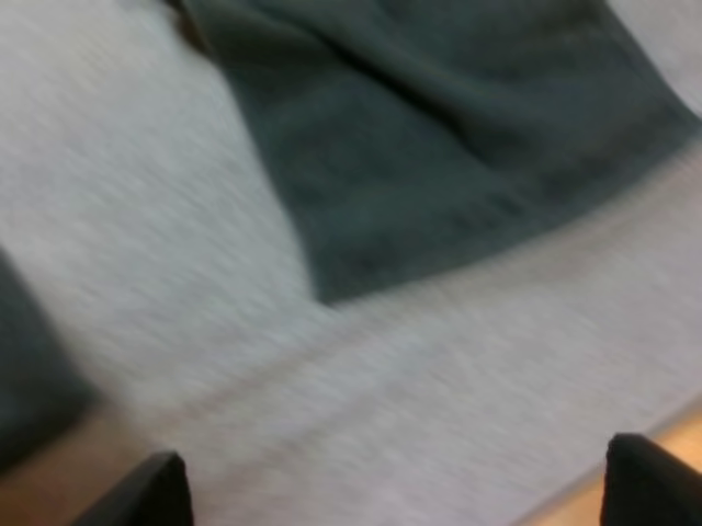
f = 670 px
Checking: how far is the surface at (11, 206) from my camera right now?
1. 4 inches 2. 26 inches 3. 8 inches 4. 14 inches
4
Compute the norm of the vector from the surface at (184, 96) to the surface at (501, 399).
1. 10 inches 2. 6 inches
1
What distance is the surface at (117, 39) from the camera at?
1. 15 inches 2. 6 inches 3. 9 inches 4. 25 inches
1
Give the 3D distance separating the surface at (462, 66) and the surface at (263, 353).
1. 5 inches 2. 8 inches 3. 13 inches
2
What distance separates the surface at (184, 96) from the camera?
1. 15 inches 2. 25 inches 3. 9 inches
1
